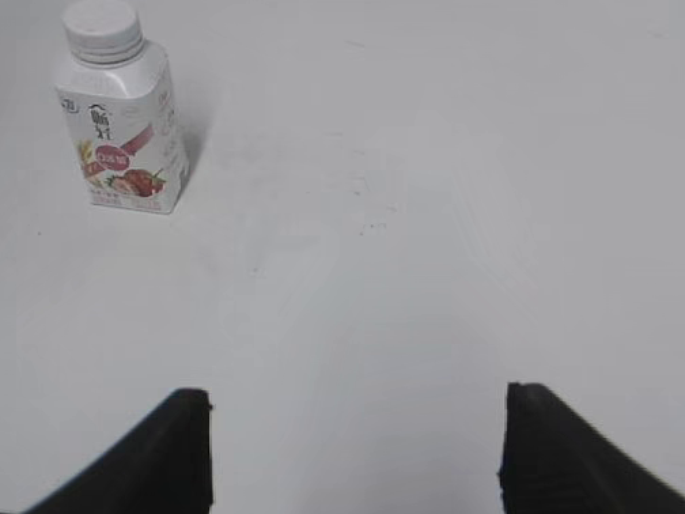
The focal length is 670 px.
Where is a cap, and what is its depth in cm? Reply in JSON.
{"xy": [101, 26], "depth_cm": 35.9}
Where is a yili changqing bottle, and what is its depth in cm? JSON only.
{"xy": [124, 125], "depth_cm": 38.9}
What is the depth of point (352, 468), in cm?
36.3
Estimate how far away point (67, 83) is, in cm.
37.3
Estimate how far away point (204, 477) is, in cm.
11.3
